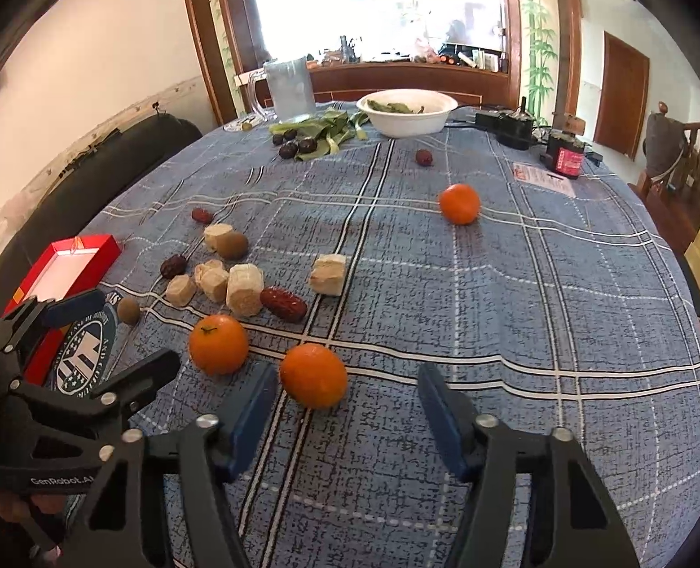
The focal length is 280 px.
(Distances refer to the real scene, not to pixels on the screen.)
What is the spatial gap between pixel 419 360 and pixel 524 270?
0.354 feet

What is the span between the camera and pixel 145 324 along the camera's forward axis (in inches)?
6.90

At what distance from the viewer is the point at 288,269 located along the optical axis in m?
0.20

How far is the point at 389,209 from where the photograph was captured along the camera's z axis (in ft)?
0.76

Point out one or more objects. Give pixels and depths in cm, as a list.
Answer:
- orange [313, 375]: 11.4 cm

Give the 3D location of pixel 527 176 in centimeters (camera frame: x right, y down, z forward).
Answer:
(21.5, -13.2, 26.7)

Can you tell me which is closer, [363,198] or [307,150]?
[363,198]

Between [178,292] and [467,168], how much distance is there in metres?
0.31

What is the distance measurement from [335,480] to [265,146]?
1.522 feet

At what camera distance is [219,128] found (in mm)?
567

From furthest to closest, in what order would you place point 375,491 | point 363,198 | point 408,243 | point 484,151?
point 484,151 > point 363,198 > point 408,243 > point 375,491

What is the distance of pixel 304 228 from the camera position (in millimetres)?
226

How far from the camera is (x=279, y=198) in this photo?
26.6cm

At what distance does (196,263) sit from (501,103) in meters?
1.10

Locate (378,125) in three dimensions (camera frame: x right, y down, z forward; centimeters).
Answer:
(4.1, -22.6, 34.6)

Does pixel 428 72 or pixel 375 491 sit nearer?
pixel 375 491

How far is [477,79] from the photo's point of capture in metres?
0.72

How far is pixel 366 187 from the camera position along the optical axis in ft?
0.87
